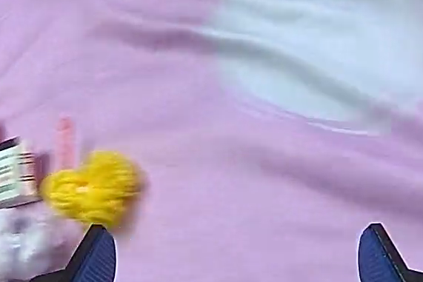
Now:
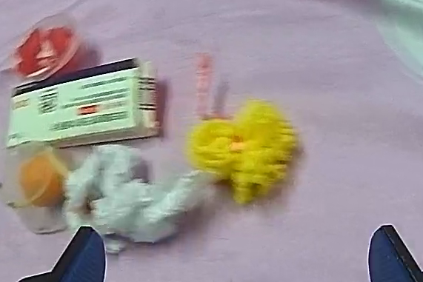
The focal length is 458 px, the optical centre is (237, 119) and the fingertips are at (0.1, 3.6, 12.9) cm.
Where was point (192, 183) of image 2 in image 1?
[48, 226]
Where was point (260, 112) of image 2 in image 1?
[97, 160]
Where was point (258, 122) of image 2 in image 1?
[95, 167]
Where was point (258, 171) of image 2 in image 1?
[96, 208]
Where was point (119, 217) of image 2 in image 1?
[5, 264]
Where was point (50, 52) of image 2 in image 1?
out of view
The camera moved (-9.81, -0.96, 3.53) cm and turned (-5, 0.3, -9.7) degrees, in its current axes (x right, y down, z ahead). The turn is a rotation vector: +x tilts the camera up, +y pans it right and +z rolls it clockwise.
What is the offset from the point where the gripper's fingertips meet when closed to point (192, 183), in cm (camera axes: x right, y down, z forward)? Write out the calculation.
In image 1: (48, 226)
Lens distortion: too large to triangulate
Depth by eye ≈ 22.5 cm
Right of the camera = (x - centre x) × depth / focal length = (192 - 237) × 22.5 / 458 = -2.2 cm
Down from the camera = (y - centre y) × depth / focal length = (183 - 119) × 22.5 / 458 = 3.1 cm
From the fingertips = (right, down, depth) - fingertips = (-2.2, 3.1, 22.5) - (0.1, 3.6, 12.9) = (-2.3, -0.5, 9.6) cm
Between the fingers? no
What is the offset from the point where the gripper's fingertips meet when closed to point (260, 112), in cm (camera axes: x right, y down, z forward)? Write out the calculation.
In image 1: (97, 160)
Lens distortion: small
With the camera's turn undone = (97, 160) rotated by (5, -0.3, 9.7) degrees = (93, 96)
Disparity in x = 93 - 260 = -167 px
Pixels from centre = 93 - 237 = -144 px
Depth = (focal length × move right - pixels from centre × move ahead) / disparity = (458 × (-9.81) - (-144) × 3.53) / (-167) = (-4492.98 - (-508.32)) / (-167) = -3984.66 / (-167) = 23.9 cm
Right of the camera = (x - centre x) × depth / focal length = (260 - 237) × 23.9 / 458 = 1.2 cm
Down from the camera = (y - centre y) × depth / focal length = (112 - 119) × 23.9 / 458 = -0.4 cm
From the fingertips = (right, down, depth) - fingertips = (1.2, -0.4, 23.9) - (0.1, 3.6, 12.9) = (1.1, -4.0, 11.0) cm
Between the fingers? no
